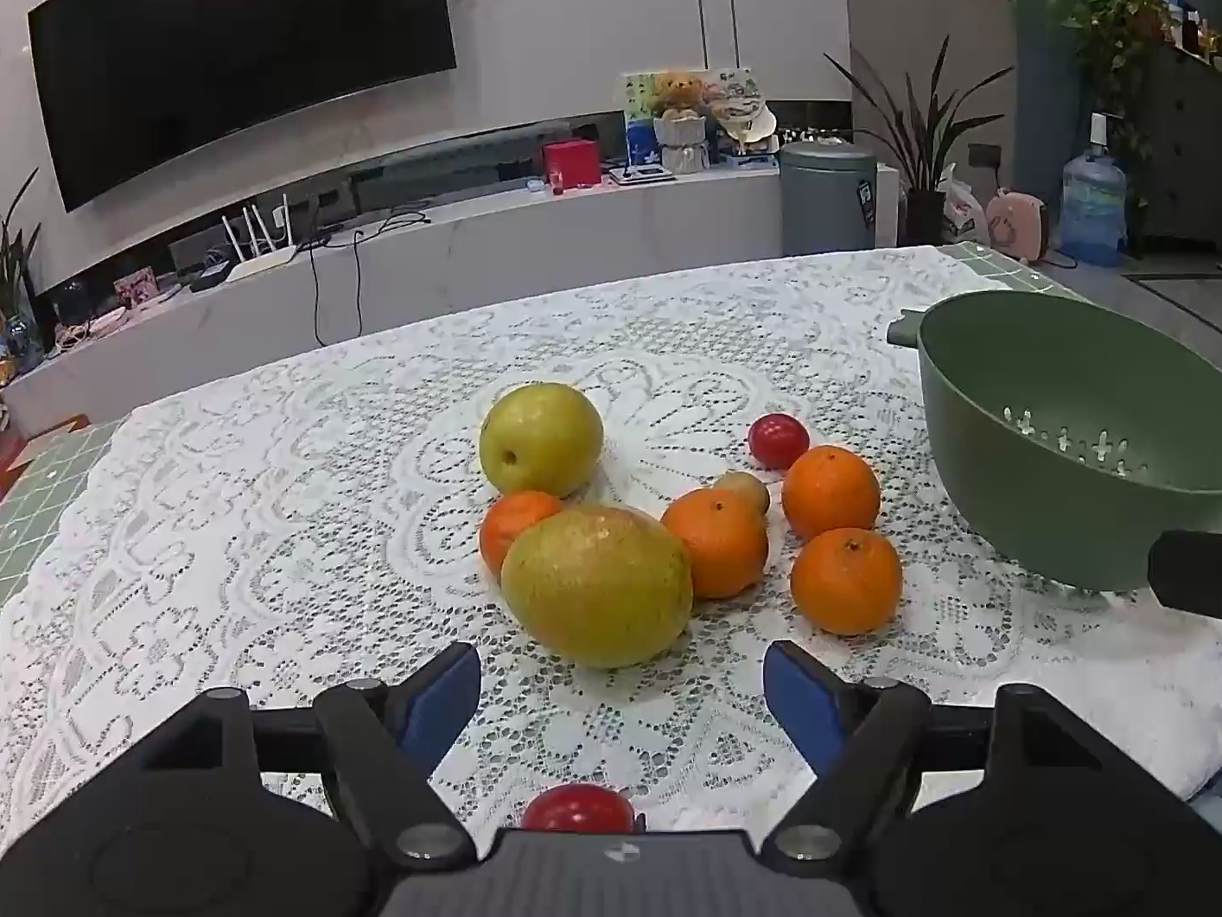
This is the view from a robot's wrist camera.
Question: Before I pick it up, is the large yellow-green pear located at (596,580) wider than 14cm? Write 1 for yes and 0 for no.
Answer: 0

Question: Which is at a greater distance from the camera, the cherry tomato located at (576,806) or the large yellow-green pear located at (596,580)?
Answer: The large yellow-green pear

Question: What's the depth to the red tomato located at (779,440)?
Answer: 32.4cm

